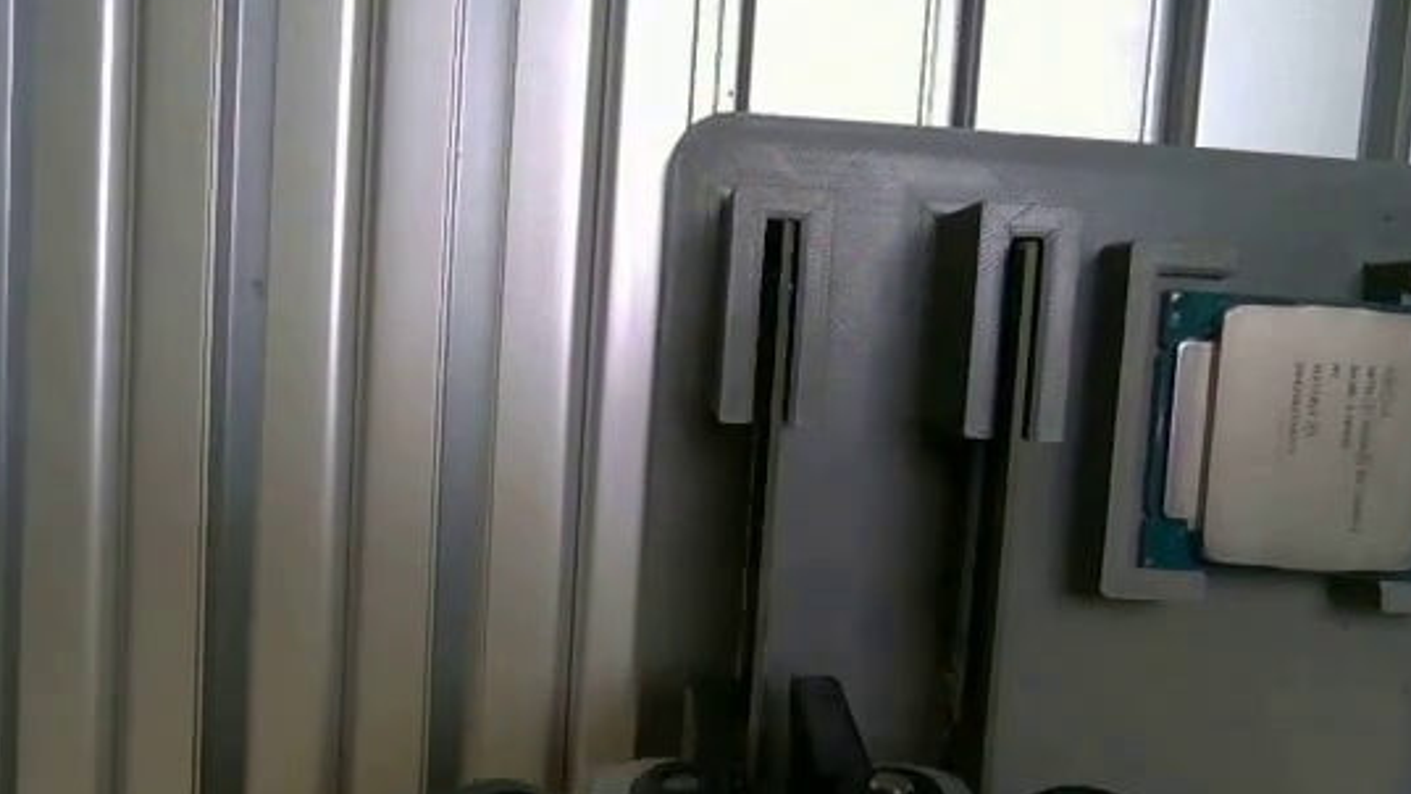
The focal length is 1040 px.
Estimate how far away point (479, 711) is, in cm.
18.5
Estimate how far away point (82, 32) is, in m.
0.176
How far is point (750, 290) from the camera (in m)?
0.155
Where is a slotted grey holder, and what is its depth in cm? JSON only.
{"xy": [873, 424], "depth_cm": 17.5}
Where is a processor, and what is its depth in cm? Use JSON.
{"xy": [1312, 429], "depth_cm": 16.4}
